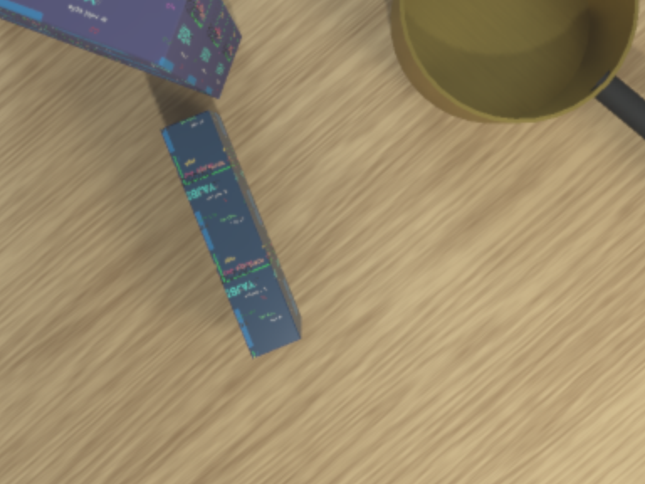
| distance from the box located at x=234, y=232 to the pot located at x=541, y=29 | 30 cm. |
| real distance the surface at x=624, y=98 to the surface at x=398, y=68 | 18 cm. |
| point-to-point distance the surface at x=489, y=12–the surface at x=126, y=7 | 37 cm. |
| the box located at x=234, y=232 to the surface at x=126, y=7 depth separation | 21 cm. |
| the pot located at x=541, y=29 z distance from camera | 70 cm. |
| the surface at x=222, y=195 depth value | 63 cm. |
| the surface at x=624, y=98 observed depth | 61 cm. |
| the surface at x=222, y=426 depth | 73 cm. |
